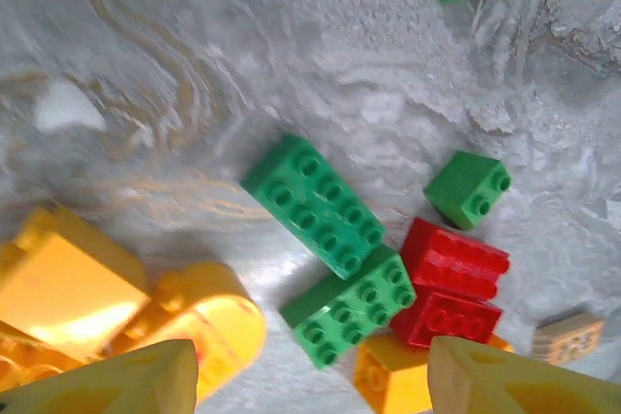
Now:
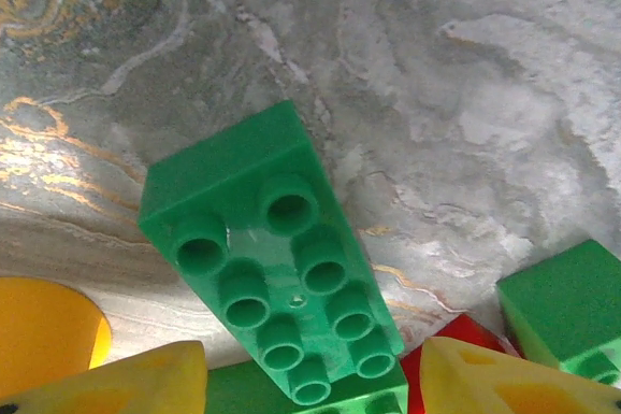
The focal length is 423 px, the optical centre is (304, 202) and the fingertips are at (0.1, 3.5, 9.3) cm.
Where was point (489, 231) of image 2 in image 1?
[404, 164]
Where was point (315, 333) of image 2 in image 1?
[342, 232]
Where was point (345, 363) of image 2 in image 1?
[362, 247]
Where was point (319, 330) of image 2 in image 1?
[343, 229]
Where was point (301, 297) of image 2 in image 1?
[329, 214]
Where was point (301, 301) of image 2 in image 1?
[330, 216]
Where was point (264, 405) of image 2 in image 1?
[332, 293]
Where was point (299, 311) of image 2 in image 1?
[330, 221]
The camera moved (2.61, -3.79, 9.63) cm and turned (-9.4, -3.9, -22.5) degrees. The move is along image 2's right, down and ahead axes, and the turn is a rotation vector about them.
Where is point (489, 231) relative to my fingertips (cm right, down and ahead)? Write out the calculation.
In image 1: (404, 164)
Lens distortion: small
Corrected for the turn = (404, 164) rotated by (9.4, 3.9, 22.5) degrees = (458, 142)
Shift in y = 142 - 231 = -89 px
Pixels from centre = 142 - 202 = -60 px
Depth = (focal length * move down - pixels from centre * move ahead) / shift = (423 * (-3.79) - (-60) * 9.63) / (-89) = (-1603.17 - (-577.8)) / (-89) = -1025.37 / (-89) = 11.5 cm
Right of the camera = (x - centre x) * depth / focal length = (489 - 304) * 11.5 / 423 = 5.0 cm
Down from the camera = (y - centre y) * depth / focal length = (231 - 202) * 11.5 / 423 = 0.8 cm
From the fingertips = (right, down, depth) - fingertips = (5.0, 0.8, 11.5) - (0.1, 3.5, 9.3) = (4.9, -2.7, 2.2) cm
Is that point where the fingertips would close? no
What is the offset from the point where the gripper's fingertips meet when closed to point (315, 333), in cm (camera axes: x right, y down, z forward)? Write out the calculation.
In image 1: (342, 232)
Lens distortion: small
Corrected for the turn = (342, 232) rotated by (9.4, 3.9, 22.5) degrees = (370, 182)
Shift in y = 182 - 333 = -151 px
Pixels from centre = 182 - 202 = -20 px
Depth = (focal length * move down - pixels from centre * move ahead) / shift = (423 * (-3.79) - (-20) * 9.63) / (-151) = (-1603.17 - (-192.6)) / (-151) = -1410.57 / (-151) = 9.3 cm
Right of the camera = (x - centre x) * depth / focal length = (315 - 304) * 9.3 / 423 = 0.2 cm
Down from the camera = (y - centre y) * depth / focal length = (333 - 202) * 9.3 / 423 = 2.9 cm
From the fingertips = (right, down, depth) - fingertips = (0.2, 2.9, 9.3) - (0.1, 3.5, 9.3) = (0.1, -0.6, 0.0) cm
Is that point where the fingertips would close? yes
